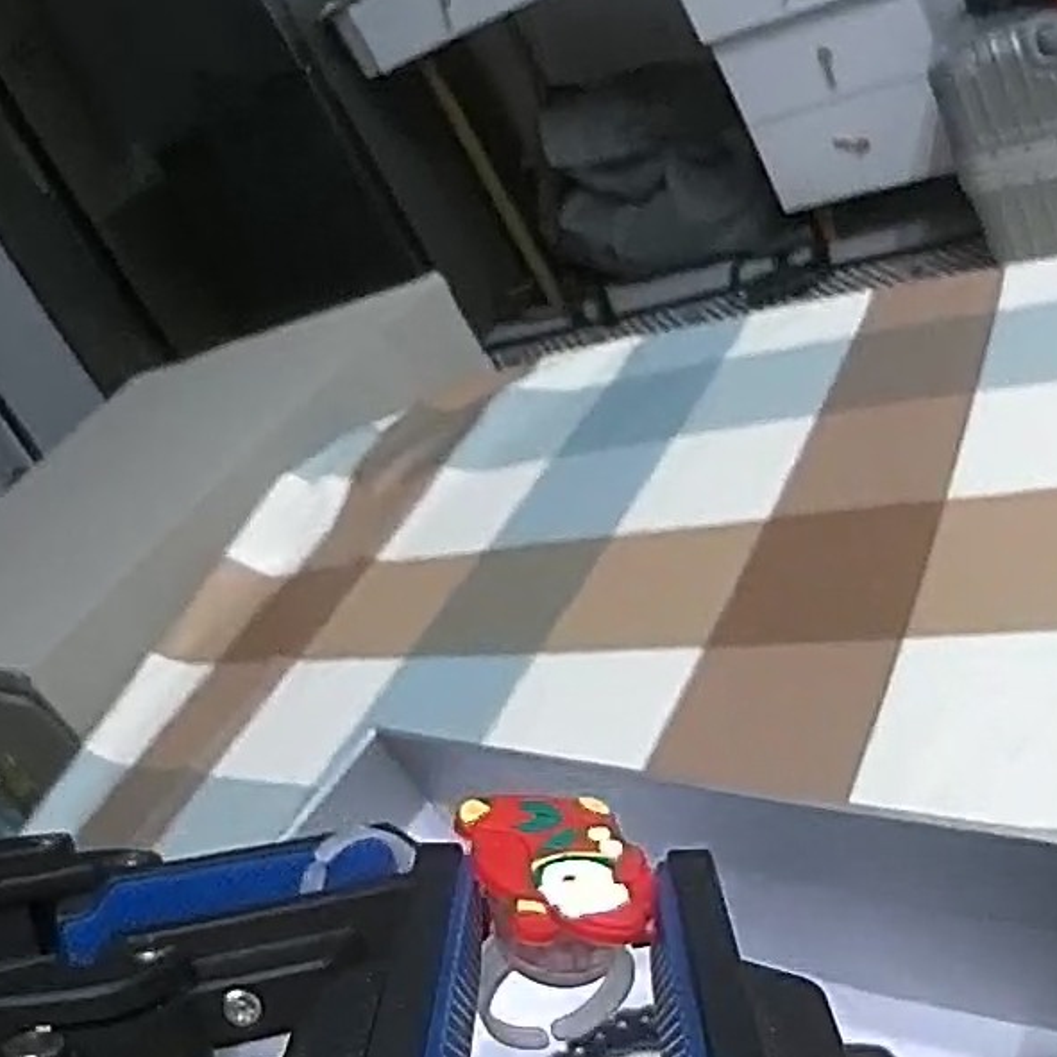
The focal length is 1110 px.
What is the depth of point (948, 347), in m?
0.400
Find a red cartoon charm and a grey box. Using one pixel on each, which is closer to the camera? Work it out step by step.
Red cartoon charm: pixel (571, 898), depth ~ 11.4 cm
Grey box: pixel (1029, 979), depth ~ 17.1 cm
Depths: 11.4 < 17.1
Closer: red cartoon charm
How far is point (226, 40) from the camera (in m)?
1.805
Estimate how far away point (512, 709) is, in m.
0.349
